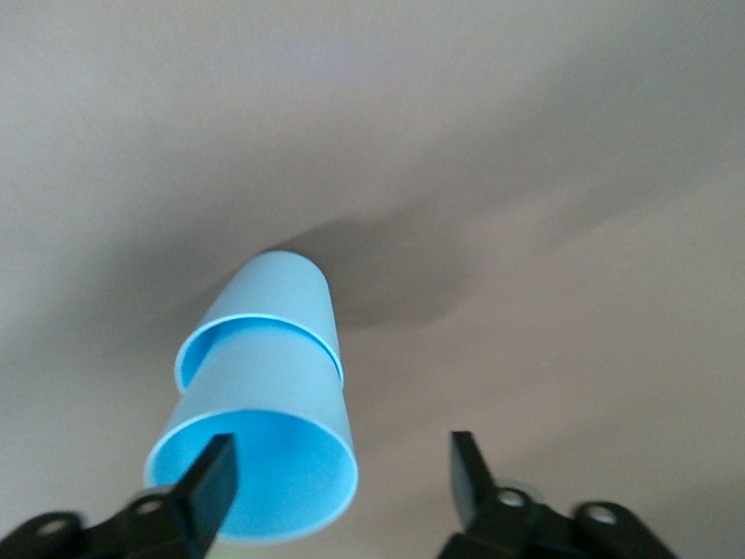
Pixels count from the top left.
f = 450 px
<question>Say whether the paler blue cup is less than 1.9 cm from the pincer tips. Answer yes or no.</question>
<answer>No.</answer>
